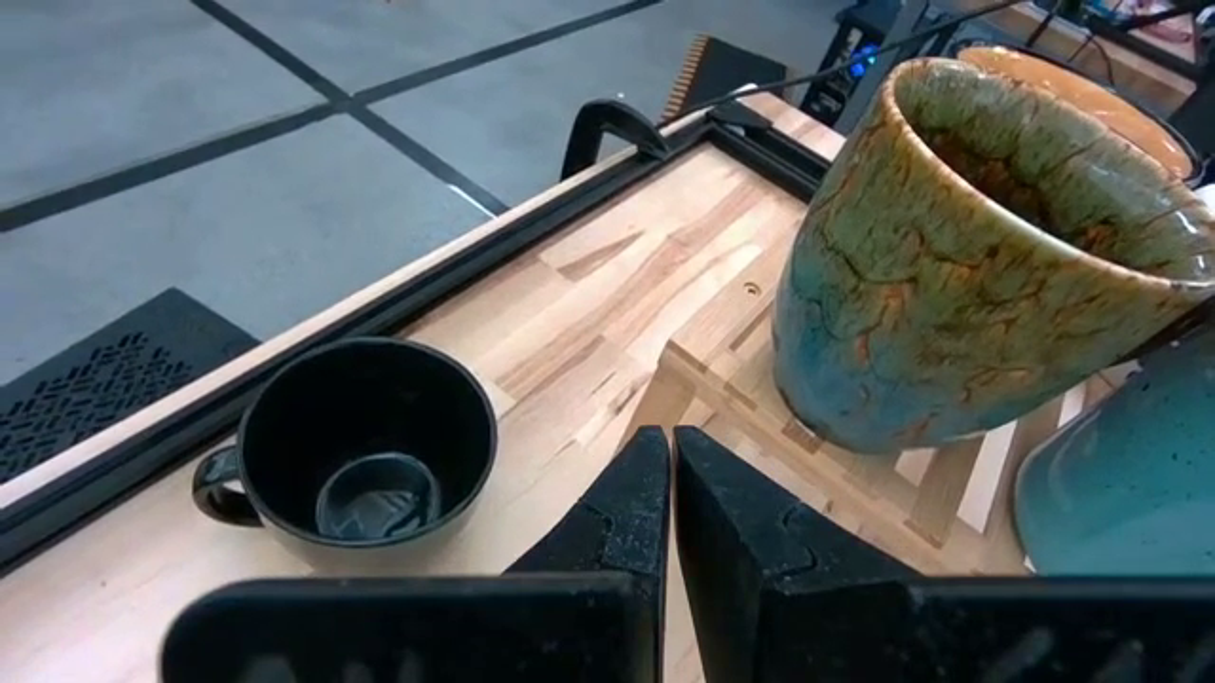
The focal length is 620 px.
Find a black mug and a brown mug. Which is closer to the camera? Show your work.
Black mug: pixel (365, 452), depth ≈ 35.3 cm
Brown mug: pixel (988, 247), depth ≈ 14.6 cm
Comparison: 14.6 < 35.3
Closer: brown mug
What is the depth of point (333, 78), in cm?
220.3
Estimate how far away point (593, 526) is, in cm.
6.8
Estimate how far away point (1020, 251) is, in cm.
14.2
